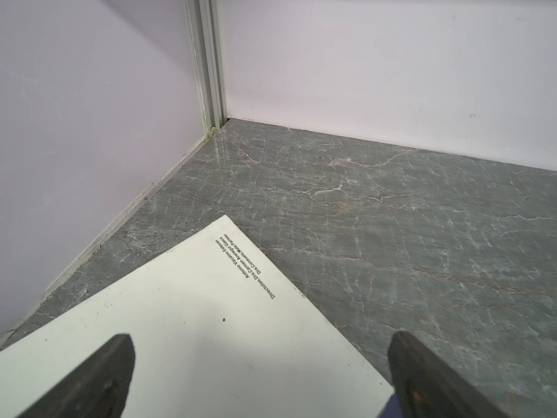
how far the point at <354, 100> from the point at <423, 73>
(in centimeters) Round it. 9cm
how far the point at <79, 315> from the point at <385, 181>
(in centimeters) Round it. 33cm
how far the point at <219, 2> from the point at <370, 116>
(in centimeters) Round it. 29cm
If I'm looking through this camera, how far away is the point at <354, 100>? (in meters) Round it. 0.41m
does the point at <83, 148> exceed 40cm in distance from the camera no
